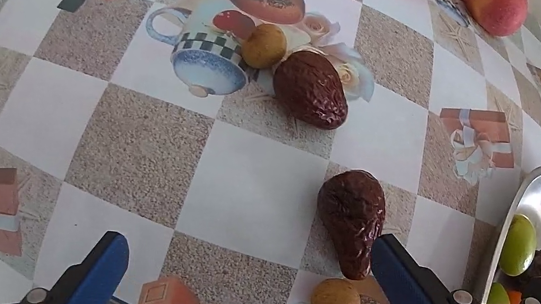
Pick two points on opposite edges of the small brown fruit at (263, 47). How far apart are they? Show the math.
Actual size: about 2.6 cm
Opposite edges: (247, 64), (281, 30)
Apparent size = sqrt((281 - 247)^2 + (64 - 30)^2) = 48 px
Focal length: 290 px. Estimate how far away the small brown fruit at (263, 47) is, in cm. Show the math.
Distance = focal length * actual size / apparent size = 290 * 2.6 / 48 = 15.7 cm
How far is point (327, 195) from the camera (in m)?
0.129
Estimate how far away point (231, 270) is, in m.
0.132
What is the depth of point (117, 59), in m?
0.151
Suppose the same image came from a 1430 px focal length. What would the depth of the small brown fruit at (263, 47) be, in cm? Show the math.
Distance = focal length * actual size / apparent size = 1430 * 2.6 / 48 = 77.5 cm
